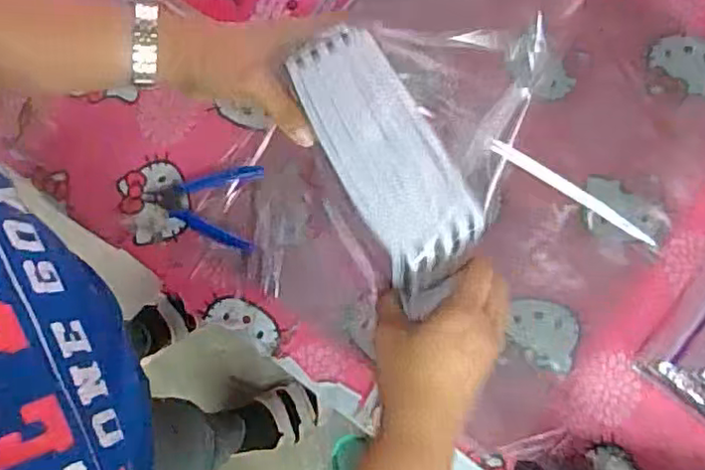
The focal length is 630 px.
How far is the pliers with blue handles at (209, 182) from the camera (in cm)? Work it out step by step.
Endpoints: (147, 201), (263, 168)
True span ~ 12.3 cm
Span in the image = sqrt((263 - 147)**2 + (201 - 168)**2) = 121 px
Depth = focal length * true span / span in the image = 630 * 12.3 / 121 = 64.0 cm
